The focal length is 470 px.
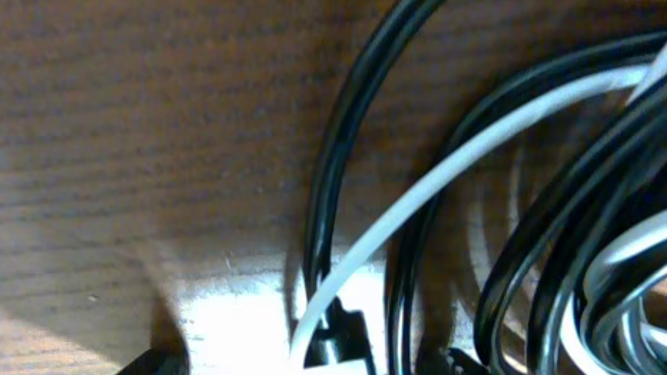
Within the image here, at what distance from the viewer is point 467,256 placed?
87 mm

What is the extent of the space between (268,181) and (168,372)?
0.143 feet

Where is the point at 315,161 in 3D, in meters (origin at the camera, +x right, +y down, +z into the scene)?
(-0.003, -0.004, 0.076)

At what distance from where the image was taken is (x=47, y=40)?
0.064 metres

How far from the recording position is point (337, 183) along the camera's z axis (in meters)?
0.076

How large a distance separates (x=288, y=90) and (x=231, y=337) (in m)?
0.050

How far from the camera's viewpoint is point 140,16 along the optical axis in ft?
0.211

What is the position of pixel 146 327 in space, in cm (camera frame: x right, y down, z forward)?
(-3.7, 2.7, 8.8)

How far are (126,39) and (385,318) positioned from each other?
6.6 cm

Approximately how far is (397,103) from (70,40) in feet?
0.159

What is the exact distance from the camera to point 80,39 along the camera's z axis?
2.54 inches

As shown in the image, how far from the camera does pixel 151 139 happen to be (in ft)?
0.236

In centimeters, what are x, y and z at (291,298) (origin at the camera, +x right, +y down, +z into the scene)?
(-0.8, 2.1, 8.8)

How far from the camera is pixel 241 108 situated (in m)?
0.071

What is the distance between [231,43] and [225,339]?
0.186 feet

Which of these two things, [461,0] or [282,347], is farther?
[282,347]

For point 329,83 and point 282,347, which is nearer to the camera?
point 329,83

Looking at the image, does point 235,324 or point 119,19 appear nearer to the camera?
point 119,19

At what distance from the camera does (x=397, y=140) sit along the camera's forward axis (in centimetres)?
7.6

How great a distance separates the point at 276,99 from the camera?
0.233 ft
